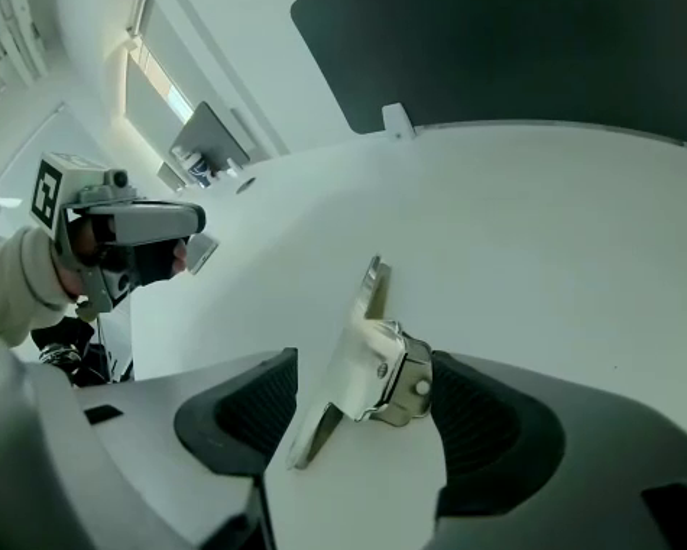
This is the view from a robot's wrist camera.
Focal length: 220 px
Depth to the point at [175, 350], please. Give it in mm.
298 mm
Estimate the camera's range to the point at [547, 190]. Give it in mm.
147 mm
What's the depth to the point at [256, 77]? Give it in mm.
457 mm
